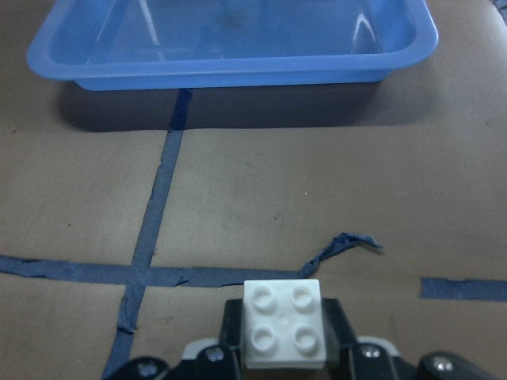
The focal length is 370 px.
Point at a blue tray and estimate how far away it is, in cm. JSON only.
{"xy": [99, 43], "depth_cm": 29.1}
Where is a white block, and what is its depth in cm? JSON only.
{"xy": [282, 312], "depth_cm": 14.7}
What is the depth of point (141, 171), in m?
0.22
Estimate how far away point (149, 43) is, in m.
0.29
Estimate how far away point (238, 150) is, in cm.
22.3
